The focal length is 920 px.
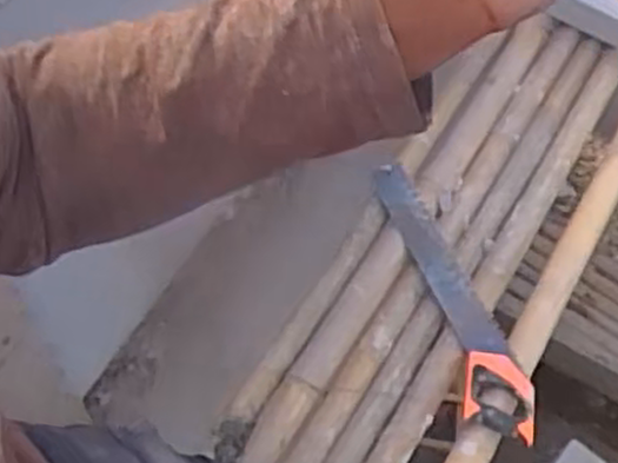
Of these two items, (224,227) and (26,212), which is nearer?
(26,212)

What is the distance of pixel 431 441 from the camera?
1419mm

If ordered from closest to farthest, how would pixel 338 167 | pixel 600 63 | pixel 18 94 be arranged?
pixel 18 94
pixel 338 167
pixel 600 63

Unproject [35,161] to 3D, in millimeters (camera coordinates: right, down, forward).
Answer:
(-121, -31, 418)

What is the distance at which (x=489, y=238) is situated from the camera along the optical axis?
159.0cm

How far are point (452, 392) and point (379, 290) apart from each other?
0.216 metres

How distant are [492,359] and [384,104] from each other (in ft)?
3.732

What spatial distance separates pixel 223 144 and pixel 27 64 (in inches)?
3.77

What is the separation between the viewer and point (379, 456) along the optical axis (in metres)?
1.415

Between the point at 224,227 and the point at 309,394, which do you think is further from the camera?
the point at 224,227

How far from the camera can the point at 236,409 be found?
1.433m

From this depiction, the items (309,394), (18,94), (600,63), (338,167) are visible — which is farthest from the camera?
(600,63)

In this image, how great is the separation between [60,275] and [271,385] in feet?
1.206

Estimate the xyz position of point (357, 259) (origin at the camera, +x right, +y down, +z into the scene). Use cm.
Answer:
(8.3, 4.8, 156.8)

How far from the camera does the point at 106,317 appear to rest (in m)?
1.451

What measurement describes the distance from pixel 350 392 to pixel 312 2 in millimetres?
1151

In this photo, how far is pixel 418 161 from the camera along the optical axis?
5.388ft

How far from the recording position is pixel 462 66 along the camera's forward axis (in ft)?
5.891

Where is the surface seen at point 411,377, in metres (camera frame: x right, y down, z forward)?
(0.166, 0.236, 1.470)

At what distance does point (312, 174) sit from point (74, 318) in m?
0.487

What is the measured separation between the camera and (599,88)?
1.775 meters

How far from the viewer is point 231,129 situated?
15.64 inches

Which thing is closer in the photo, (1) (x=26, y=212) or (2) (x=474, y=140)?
(1) (x=26, y=212)
